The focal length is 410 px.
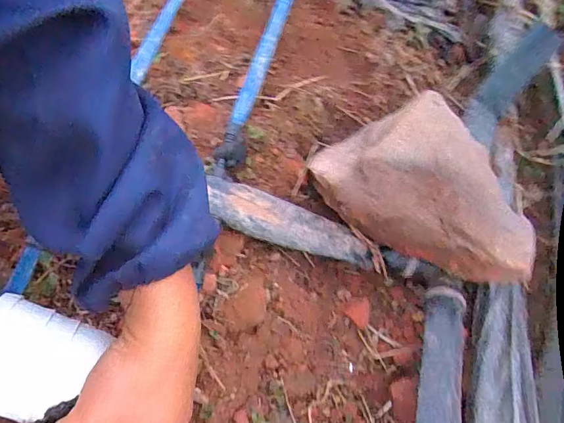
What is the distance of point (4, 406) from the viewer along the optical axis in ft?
0.835

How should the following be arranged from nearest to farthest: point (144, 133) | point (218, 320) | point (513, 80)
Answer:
1. point (144, 133)
2. point (218, 320)
3. point (513, 80)

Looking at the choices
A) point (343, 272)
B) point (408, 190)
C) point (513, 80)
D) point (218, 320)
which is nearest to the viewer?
point (218, 320)

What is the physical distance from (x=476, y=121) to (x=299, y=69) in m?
0.325

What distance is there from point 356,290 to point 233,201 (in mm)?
252

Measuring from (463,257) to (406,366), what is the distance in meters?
0.180

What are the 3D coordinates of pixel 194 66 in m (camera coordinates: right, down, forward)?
(-0.135, -0.226, 0.636)

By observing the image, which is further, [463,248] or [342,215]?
[342,215]

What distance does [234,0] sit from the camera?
0.706 m

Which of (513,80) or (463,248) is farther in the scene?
(513,80)

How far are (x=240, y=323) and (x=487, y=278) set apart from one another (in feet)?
1.077

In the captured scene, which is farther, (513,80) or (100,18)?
(513,80)

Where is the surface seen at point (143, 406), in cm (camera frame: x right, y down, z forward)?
(-8.2, 11.6, 24.4)

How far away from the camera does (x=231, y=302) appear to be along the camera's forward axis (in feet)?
1.647

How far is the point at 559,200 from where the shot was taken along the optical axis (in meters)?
0.771

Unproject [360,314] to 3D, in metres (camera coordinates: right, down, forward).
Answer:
(0.117, 0.154, 0.611)

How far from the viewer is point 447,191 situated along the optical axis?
553 millimetres

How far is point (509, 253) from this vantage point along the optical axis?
1.661 feet

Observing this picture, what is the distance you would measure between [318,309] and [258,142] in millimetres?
257

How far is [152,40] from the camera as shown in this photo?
1.984 ft

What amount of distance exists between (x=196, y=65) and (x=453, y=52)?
55.8 centimetres

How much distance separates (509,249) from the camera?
1.671 feet

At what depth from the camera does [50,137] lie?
225mm
